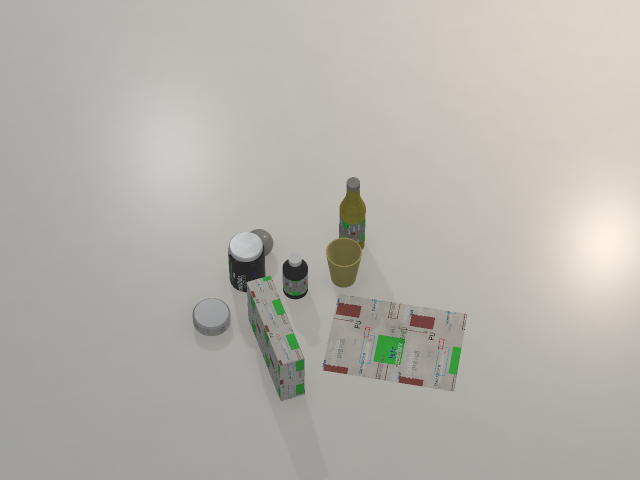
checking depth order, point column 129, row 463 or point column 327, row 0 nearer the camera?
[A] point column 327, row 0 [B] point column 129, row 463
B
What distance separates the bottle located at column 295, row 277 from the camera?
[A] 4.31 meters [B] 2.86 meters [C] 6.51 meters
A
what is distance of the can located at column 211, row 317 to the camera
[A] 12.62 meters [B] 8.82 meters [C] 6.17 meters [D] 4.31 meters
D
Estimate depth: the jar located at column 245, row 259.
[A] 4.29 meters [B] 2.92 meters
A
What's the length of the vector from point column 129, row 463 to the jar located at column 245, row 259?
[A] 0.52 meters [B] 0.96 meters
A
What's the depth to point column 530, row 291?
[A] 4.40 meters [B] 1.29 meters [C] 0.70 meters [D] 2.38 meters
A
How far is point column 332, row 246 from where the picture was taken?
[A] 1.24 meters [B] 8.18 meters [C] 4.36 meters [D] 2.33 meters
C
